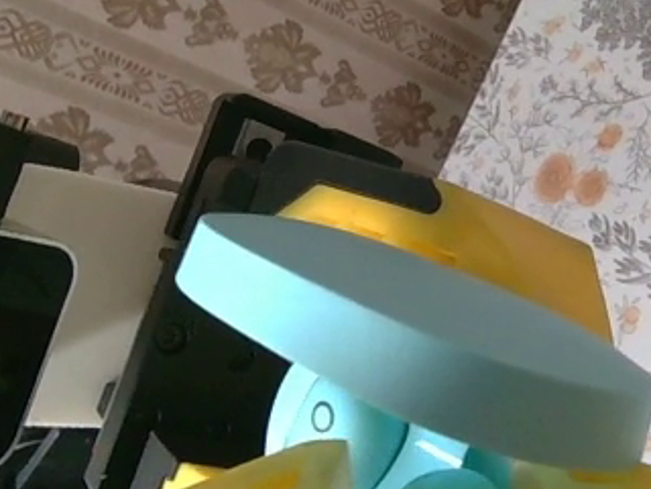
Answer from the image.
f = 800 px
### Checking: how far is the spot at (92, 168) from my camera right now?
687 mm.

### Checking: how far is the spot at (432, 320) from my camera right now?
74 mm.

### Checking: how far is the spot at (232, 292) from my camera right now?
84 mm.

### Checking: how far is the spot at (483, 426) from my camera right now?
68 mm.

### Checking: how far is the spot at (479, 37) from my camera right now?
773 mm.

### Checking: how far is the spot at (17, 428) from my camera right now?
146 mm.

